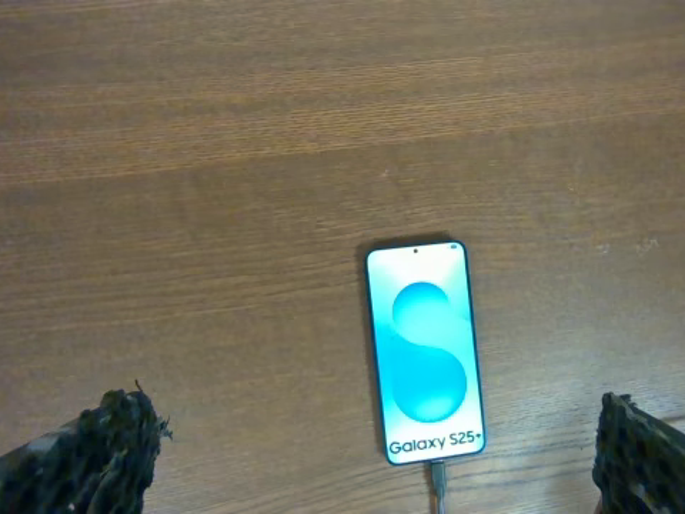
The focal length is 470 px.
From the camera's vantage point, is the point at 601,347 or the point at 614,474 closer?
the point at 614,474

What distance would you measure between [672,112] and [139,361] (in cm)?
45.8

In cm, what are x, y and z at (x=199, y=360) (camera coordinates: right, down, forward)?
(-10.1, 7.4, 34.0)

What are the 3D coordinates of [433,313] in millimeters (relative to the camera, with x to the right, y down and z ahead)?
(67, 41, 335)

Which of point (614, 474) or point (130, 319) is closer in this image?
point (614, 474)

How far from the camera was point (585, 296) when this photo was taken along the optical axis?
348mm

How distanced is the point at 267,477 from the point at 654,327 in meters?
0.321

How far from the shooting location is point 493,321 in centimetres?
34.6

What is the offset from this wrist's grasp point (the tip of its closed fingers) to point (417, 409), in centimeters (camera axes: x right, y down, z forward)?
(4.7, 7.6, 23.8)

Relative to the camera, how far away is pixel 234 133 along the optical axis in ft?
1.135

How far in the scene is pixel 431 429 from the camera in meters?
0.332

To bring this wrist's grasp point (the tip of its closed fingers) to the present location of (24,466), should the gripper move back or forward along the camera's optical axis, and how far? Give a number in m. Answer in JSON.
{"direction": "back", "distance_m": 0.026}

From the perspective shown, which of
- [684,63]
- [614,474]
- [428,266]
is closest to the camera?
[614,474]

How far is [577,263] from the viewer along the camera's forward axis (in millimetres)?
349

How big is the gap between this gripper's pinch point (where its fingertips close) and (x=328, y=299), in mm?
249

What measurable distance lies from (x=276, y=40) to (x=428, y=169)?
0.485 feet

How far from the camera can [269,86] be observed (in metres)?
0.348

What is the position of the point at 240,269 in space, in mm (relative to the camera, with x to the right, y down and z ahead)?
(-73, 9, 343)

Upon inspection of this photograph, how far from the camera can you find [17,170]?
0.341m

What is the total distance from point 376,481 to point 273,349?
0.124 metres

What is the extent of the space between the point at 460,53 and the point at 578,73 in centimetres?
9.9

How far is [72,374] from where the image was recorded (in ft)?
1.107

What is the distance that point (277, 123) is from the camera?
1.138ft

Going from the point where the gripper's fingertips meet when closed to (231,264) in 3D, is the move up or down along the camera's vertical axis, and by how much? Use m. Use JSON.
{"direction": "up", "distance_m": 0.028}

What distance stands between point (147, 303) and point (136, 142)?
115 millimetres

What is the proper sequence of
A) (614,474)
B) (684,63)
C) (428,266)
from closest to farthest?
(614,474)
(428,266)
(684,63)

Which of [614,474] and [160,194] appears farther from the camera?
[160,194]
